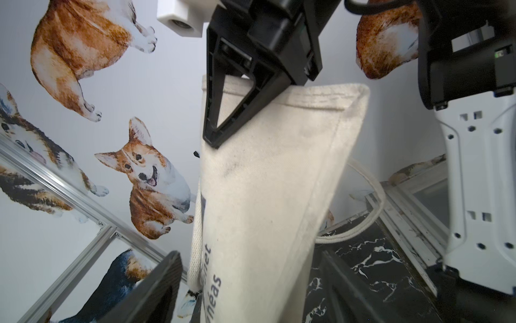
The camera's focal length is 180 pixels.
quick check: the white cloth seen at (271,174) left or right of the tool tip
right
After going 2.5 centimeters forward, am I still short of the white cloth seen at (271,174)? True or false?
true
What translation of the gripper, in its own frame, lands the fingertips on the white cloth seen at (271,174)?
right by 1.2 centimeters, up by 2.7 centimeters, forward by 3.6 centimeters
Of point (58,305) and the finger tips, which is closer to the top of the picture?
the finger tips
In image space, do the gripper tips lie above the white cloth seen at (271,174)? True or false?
false
